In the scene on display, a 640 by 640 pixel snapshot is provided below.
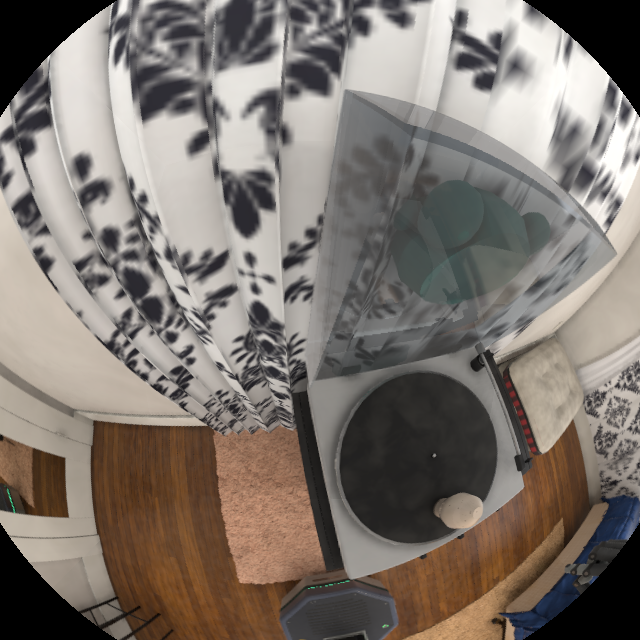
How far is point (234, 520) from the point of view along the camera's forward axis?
76.1cm

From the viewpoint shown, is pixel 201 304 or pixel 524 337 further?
pixel 524 337

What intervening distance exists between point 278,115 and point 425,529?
47.1 cm

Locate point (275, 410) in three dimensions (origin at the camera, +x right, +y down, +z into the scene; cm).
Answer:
(-15.5, 31.4, 74.1)

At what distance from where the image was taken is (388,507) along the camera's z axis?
0.229 m

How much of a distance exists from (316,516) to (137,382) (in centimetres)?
65.6

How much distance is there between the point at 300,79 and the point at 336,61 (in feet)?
0.110

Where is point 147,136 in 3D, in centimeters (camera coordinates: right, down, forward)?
(-11.0, -11.7, 8.1)

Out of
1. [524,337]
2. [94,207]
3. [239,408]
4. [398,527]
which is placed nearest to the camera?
[94,207]

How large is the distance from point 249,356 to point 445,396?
1.115 ft

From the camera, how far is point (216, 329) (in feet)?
0.872

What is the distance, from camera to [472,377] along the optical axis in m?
0.369

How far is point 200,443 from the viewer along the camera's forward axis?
3.235 feet

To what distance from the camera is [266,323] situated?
294 mm

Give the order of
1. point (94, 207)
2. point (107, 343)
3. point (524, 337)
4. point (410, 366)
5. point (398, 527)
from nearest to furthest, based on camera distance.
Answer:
point (94, 207) → point (398, 527) → point (107, 343) → point (410, 366) → point (524, 337)

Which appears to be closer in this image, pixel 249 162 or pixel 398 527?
pixel 249 162

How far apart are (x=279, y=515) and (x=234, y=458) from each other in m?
0.371

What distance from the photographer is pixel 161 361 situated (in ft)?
1.048

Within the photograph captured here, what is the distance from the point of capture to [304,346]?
369 millimetres

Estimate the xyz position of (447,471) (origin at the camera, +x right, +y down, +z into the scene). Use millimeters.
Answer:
(195, 231, 256)

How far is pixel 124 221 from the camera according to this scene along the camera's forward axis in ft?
0.448

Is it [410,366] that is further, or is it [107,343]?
[410,366]

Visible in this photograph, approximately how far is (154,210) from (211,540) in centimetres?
138.1
